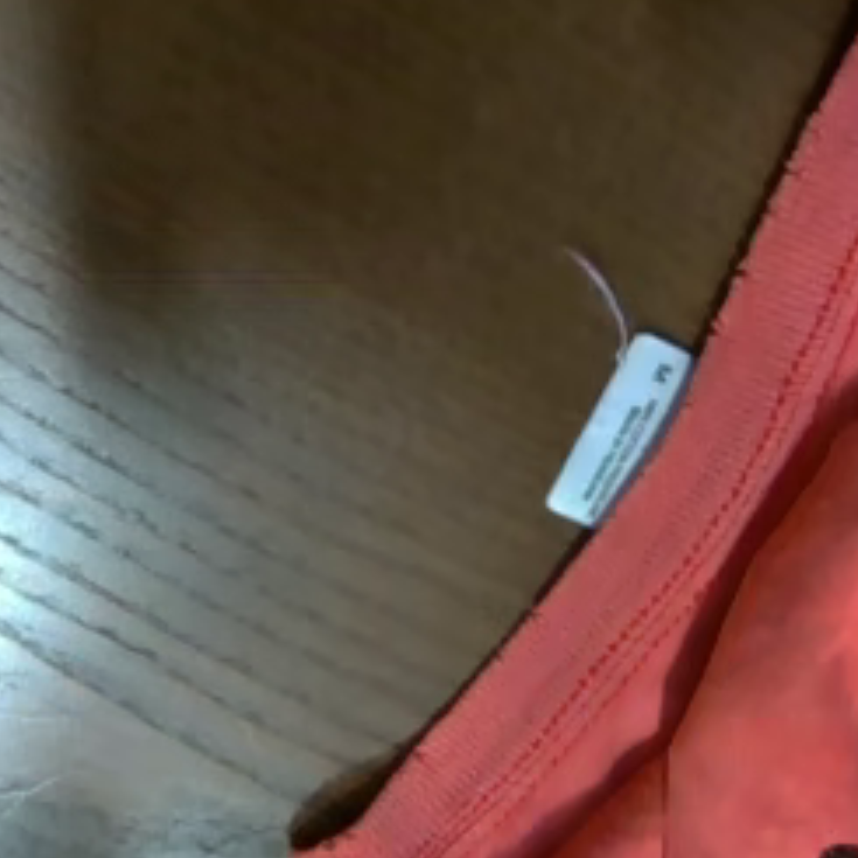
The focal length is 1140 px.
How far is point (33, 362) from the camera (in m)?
0.171
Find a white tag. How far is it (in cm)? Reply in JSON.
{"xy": [639, 400], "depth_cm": 18.2}
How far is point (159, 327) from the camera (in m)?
0.172
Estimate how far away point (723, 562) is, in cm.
18.8
